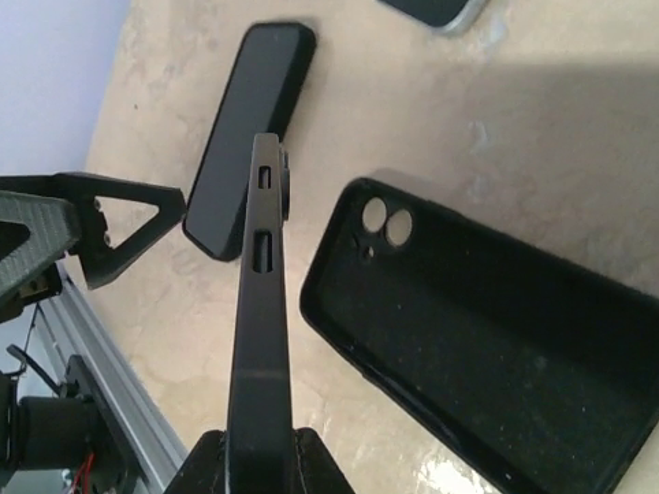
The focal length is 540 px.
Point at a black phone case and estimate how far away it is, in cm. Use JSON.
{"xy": [544, 368], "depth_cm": 17.4}
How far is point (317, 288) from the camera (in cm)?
26.8
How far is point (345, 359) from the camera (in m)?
0.240
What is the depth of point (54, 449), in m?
0.442
